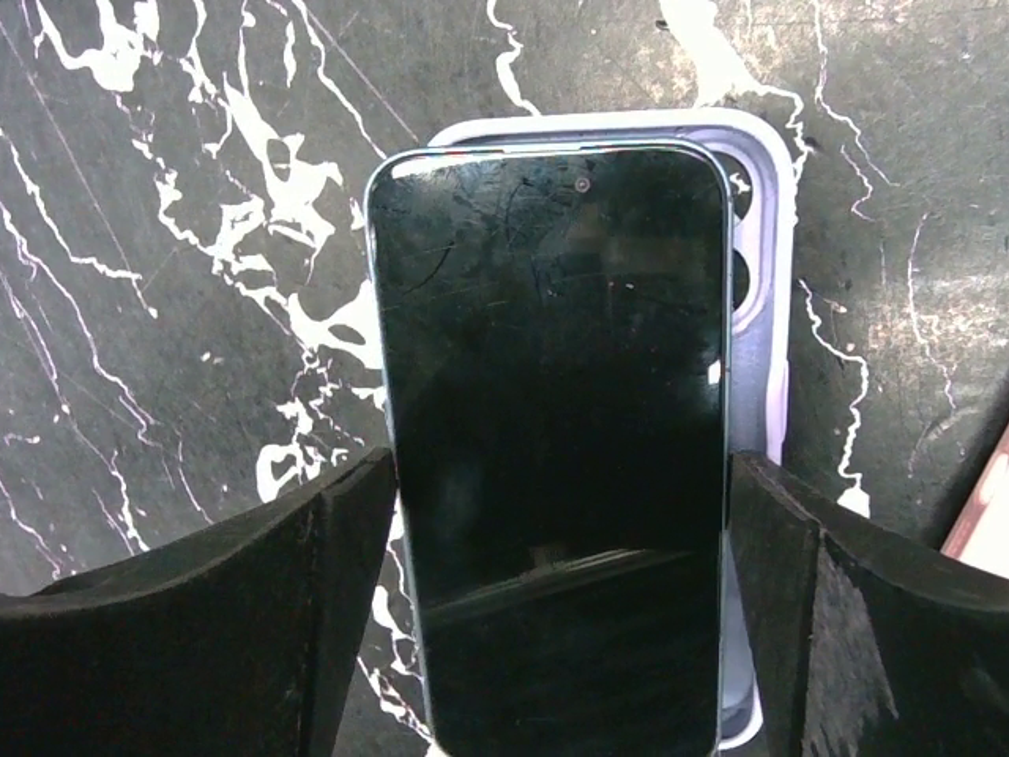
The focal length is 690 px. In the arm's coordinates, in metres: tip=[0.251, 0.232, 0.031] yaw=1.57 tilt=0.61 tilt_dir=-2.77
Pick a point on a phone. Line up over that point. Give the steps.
Phone: at (552, 245)
Where the gripper would land: (558, 466)
Gap right in the image ≈ 0.003 m
Gap up in the image ≈ 0.049 m
Image right, in the arm's axes = (cos(yaw), sin(yaw)) = (cos(1.57), sin(1.57)) = (0.001, 1.000)
Image up, in the arm's axes = (-sin(yaw), cos(yaw)) = (-1.000, 0.001)
Move = gap right × image right + gap up × image up = 0.003 × (0.001, 1.000) + 0.049 × (-1.000, 0.001) = (-0.049, 0.003) m
New position = tip + move = (0.251, 0.232) + (-0.049, 0.003) = (0.202, 0.235) m
Distance to move = √((-0.049)² + 0.003²) = 0.049 m
Lined up before the move (within 0.02 m)? 0.049 ≥ 0.02, so no
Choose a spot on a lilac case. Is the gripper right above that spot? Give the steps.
Lilac case: at (738, 137)
Where the gripper would land: (558, 466)
Gap right in the image ≈ 0.034 m
Gap up in the image ≈ 0.068 m
Image right, in the arm's axes = (cos(yaw), sin(yaw)) = (cos(1.57), sin(1.57)) = (0.001, 1.000)
Image up, in the arm's axes = (-sin(yaw), cos(yaw)) = (-1.000, 0.001)
Move = gap right × image right + gap up × image up = 0.034 × (0.001, 1.000) + 0.068 × (-1.000, 0.001) = (-0.068, 0.034) m
New position = tip + move = (0.251, 0.232) + (-0.068, 0.034) = (0.183, 0.266) m
Distance to move = √((-0.068)² + 0.034²) = 0.076 m
Lined up (within 0.02 m)? 0.076 ≥ 0.02, so no
